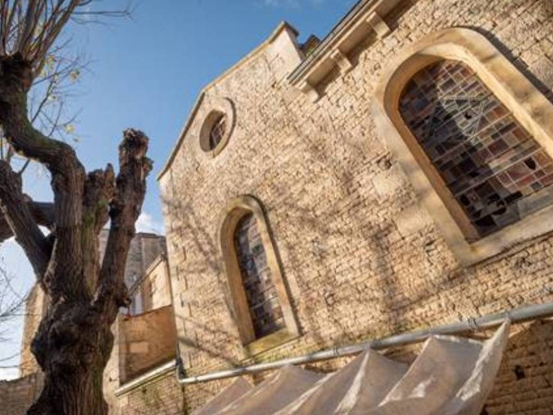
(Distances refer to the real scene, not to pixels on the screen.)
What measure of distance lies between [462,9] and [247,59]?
180 inches

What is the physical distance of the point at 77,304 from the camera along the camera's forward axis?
126 inches

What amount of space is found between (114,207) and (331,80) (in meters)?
4.24

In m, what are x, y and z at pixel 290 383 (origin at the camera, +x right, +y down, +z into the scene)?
(0.17, 2.32, 4.79)

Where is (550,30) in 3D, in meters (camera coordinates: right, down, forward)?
(2.95, -1.92, 4.26)

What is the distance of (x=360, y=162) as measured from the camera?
5.54 metres

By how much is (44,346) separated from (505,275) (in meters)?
4.64

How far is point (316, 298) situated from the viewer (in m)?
5.67

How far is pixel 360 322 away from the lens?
506 cm

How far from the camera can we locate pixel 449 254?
14.7ft

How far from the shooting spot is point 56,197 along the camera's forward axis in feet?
12.3

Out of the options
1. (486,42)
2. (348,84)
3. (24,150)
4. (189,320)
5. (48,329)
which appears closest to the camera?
(48,329)

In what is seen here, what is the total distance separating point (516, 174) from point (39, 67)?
6.64m

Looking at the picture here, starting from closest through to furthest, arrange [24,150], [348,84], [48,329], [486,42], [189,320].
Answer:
1. [48,329]
2. [24,150]
3. [486,42]
4. [348,84]
5. [189,320]

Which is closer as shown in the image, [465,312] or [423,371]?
[423,371]

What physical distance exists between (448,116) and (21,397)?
1399 centimetres

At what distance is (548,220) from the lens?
3.92 m

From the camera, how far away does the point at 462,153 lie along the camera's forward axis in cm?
492

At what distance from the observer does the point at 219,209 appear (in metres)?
7.72

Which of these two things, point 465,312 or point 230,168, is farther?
point 230,168

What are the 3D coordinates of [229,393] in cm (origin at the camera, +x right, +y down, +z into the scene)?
(-72, 280, 539)

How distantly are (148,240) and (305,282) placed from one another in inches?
639

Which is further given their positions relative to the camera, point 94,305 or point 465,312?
point 465,312
